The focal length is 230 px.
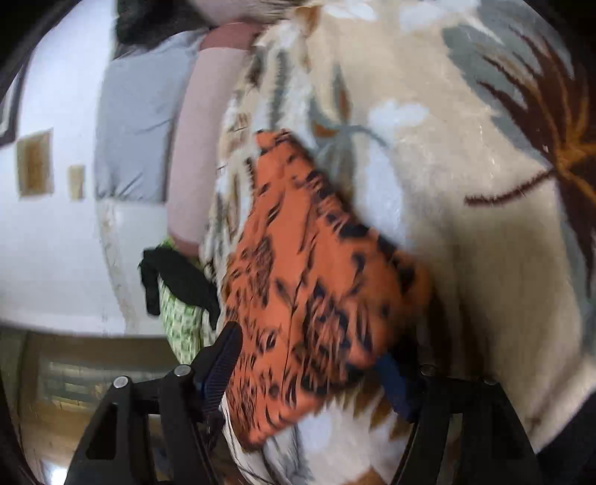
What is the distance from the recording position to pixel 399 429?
0.09 meters

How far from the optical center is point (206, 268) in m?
0.69

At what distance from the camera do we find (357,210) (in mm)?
131

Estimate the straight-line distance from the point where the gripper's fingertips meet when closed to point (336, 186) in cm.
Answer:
9.4

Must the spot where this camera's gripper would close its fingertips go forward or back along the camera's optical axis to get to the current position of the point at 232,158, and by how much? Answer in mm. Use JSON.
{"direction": "forward", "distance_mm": 362}

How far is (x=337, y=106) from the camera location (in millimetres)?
139

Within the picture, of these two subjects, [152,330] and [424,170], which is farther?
[152,330]

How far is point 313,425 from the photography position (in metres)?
0.17

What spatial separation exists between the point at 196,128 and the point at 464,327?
2.329ft

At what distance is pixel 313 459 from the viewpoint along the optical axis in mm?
162

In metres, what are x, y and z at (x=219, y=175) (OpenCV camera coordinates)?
(-0.223, -0.238, 0.565)

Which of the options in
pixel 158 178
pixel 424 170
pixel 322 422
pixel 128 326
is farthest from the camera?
pixel 128 326

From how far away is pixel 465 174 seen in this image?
0.07 m

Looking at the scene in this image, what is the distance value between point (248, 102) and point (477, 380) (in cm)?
57.3

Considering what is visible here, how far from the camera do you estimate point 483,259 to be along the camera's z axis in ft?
0.21

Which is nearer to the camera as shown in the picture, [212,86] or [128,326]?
[212,86]

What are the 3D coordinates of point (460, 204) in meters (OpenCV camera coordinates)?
(0.062, -0.023, 0.071)

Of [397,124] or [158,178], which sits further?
[158,178]

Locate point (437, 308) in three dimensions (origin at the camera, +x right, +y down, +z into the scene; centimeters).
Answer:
(5.7, 1.9, 8.3)

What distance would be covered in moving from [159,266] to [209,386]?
869 millimetres

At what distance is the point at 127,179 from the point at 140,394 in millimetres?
909

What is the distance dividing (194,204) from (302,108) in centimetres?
58.2

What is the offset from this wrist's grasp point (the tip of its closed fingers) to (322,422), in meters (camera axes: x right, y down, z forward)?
(0.016, 0.095, 0.025)

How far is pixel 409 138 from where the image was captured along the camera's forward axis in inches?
3.46

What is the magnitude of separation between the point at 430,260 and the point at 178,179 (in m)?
0.75

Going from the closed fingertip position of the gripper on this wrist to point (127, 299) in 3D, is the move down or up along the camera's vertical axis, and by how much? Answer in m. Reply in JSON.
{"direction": "down", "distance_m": 0.200}

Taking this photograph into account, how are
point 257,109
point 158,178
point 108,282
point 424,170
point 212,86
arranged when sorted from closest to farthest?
point 424,170, point 257,109, point 212,86, point 158,178, point 108,282
